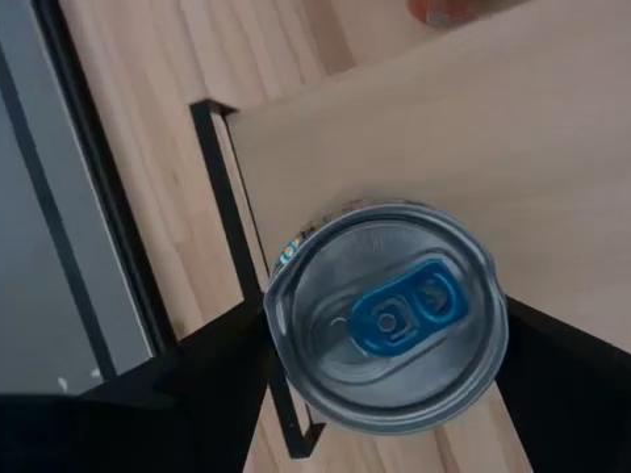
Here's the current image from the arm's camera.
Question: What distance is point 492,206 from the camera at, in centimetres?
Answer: 20.9

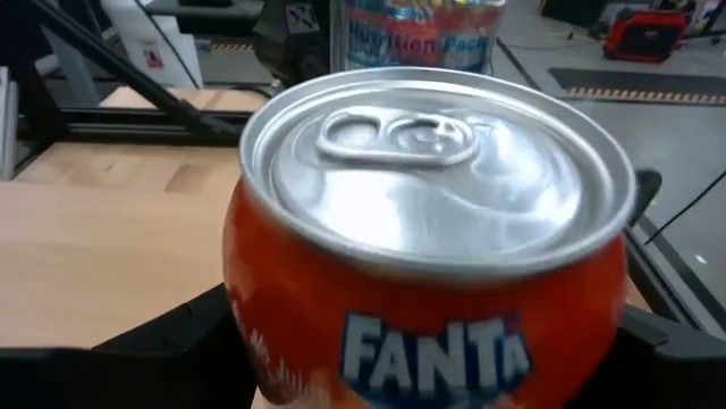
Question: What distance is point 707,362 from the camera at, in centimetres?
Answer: 4.9

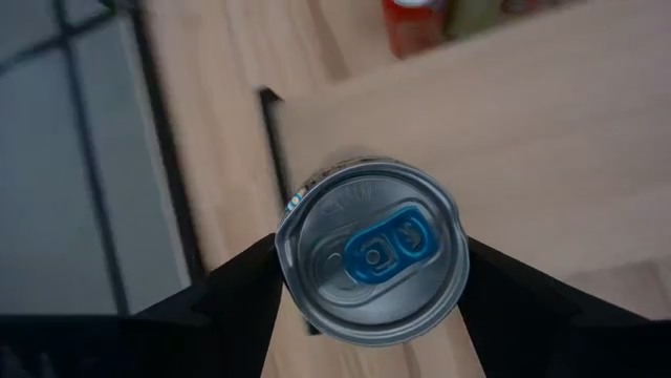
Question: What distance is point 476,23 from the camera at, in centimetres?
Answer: 36.6

